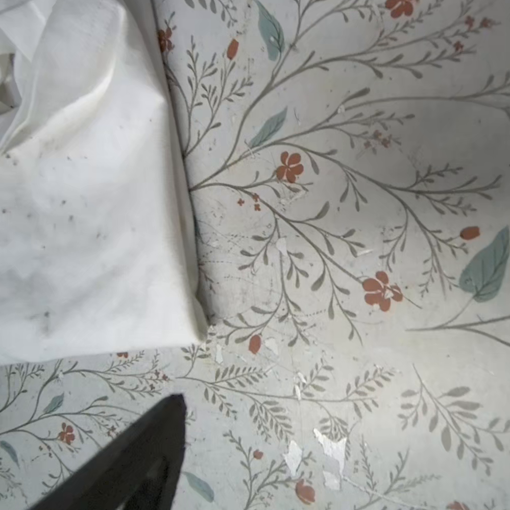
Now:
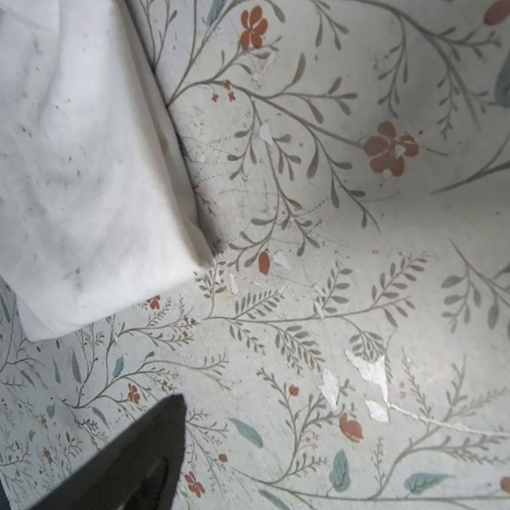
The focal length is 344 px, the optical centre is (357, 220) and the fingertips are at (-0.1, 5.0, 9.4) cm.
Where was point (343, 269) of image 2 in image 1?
[326, 365]
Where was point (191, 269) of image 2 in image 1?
[190, 341]
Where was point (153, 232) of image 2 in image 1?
[158, 303]
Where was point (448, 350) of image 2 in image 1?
[397, 442]
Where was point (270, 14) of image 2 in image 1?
[307, 164]
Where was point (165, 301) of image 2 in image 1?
[136, 353]
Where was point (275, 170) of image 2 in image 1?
[284, 275]
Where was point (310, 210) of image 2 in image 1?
[308, 314]
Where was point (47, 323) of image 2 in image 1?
out of view
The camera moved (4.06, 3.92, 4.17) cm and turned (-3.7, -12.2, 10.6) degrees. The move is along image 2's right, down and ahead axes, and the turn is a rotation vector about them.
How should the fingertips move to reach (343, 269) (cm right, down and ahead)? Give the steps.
Same point in image 1: (326, 365)
Lens distortion: small
With the camera's turn undone = (326, 365) rotated by (3.7, 12.2, -10.6) degrees = (424, 337)
Parallax in x = 424 - 343 = 81 px
Pixels from centre = 424 - 357 = 67 px
Depth = (focal length * move right - pixels from centre * move ahead) / parallax = (344 * 4.06 - 67 * 4.17) / 81 = (1396.64 - 279.39) / 81 = 1117.25 / 81 = 13.8 cm
Right of the camera ~ -0.6 cm
Down from the camera ~ 1.8 cm
From the fingertips = (right, down, depth) - fingertips = (-0.6, 1.8, 13.8) - (-0.1, 5.0, 9.4) = (-0.5, -3.2, 4.4) cm
Between the fingers? no
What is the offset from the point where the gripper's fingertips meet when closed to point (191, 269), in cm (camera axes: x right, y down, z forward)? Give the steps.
Same point in image 1: (190, 341)
Lens distortion: small
With the camera's turn undone = (190, 341) rotated by (3.7, 12.2, -10.6) degrees = (296, 329)
Parallax in x = 296 - 191 = 105 px
Pixels from centre = 296 - 357 = -61 px
Depth = (focal length * move right - pixels from centre * move ahead) / parallax = (344 * 4.06 - (-61) * 4.17) / 105 = (1396.64 - (-254.37)) / 105 = 1651.01 / 105 = 15.7 cm
Right of the camera ~ -7.5 cm
Down from the camera ~ 2.1 cm
From the fingertips = (right, down, depth) - fingertips = (-7.5, 2.1, 15.7) - (-0.1, 5.0, 9.4) = (-7.4, -2.9, 6.3) cm
Between the fingers? no
